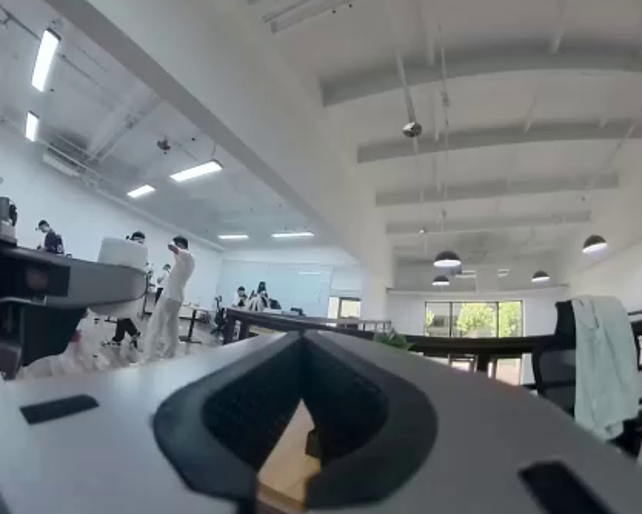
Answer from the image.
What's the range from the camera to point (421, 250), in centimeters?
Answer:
Close to 634.1cm.
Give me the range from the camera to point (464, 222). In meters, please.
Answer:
Depth: 5.023m.
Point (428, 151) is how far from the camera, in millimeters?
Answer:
It's 3271mm away.
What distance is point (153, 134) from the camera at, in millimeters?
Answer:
Depth: 3123mm.
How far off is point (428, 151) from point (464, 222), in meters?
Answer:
That's roughly 2.558m.
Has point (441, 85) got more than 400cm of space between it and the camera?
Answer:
No
